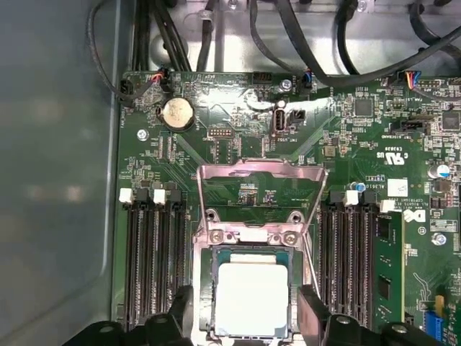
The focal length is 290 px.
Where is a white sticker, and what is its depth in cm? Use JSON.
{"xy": [397, 187], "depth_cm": 18.6}
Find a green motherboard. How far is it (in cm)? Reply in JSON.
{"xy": [385, 140], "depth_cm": 18.8}
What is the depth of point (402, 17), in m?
0.21
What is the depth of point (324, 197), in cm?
18.6
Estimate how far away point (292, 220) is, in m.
0.18
